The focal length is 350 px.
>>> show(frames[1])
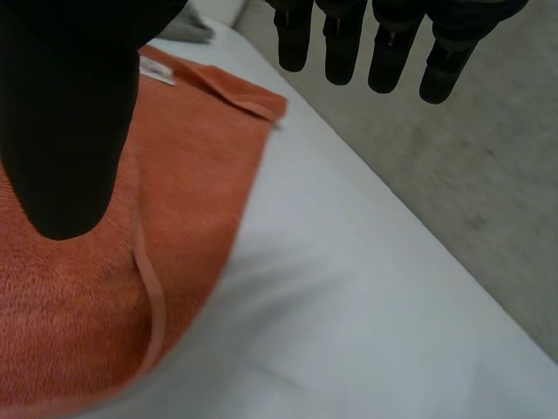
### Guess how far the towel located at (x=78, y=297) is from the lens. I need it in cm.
18.7

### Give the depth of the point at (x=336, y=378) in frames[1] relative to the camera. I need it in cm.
25.7

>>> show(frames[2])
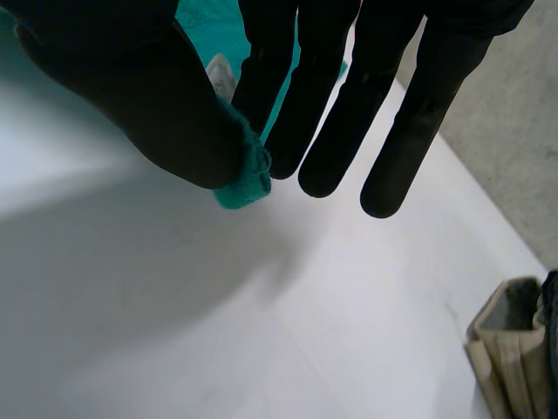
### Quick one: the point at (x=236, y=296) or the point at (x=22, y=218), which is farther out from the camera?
point at (x=236, y=296)

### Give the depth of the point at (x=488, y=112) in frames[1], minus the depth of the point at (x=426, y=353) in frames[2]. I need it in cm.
34.8

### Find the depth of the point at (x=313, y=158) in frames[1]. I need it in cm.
55.5

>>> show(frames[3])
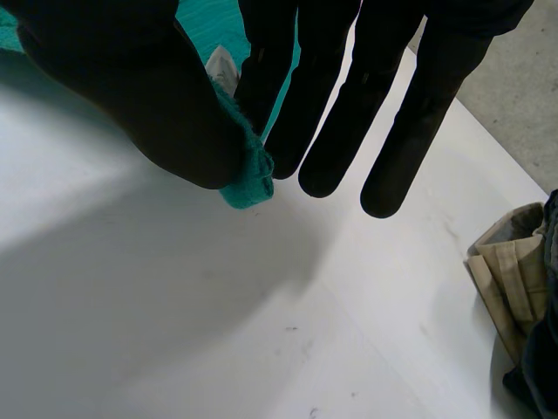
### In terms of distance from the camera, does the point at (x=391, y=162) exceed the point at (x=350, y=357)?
No.

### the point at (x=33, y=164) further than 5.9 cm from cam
Yes.

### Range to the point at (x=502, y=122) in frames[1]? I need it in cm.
56.5

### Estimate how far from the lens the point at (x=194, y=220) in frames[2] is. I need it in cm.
16.8

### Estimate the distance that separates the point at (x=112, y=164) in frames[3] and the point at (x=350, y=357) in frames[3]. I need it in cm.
14.1

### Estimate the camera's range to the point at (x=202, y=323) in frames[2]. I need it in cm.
14.3

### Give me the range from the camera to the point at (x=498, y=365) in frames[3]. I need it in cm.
22.4

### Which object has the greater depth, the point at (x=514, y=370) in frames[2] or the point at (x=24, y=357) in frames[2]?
point at (x=514, y=370) in frames[2]

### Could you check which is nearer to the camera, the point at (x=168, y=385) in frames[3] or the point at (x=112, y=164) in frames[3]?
point at (x=168, y=385) in frames[3]

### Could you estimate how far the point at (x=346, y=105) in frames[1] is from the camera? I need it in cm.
74.8

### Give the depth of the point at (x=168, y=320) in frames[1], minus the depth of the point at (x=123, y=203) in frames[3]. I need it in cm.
6.8

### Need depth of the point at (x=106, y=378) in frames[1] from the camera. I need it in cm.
16.9

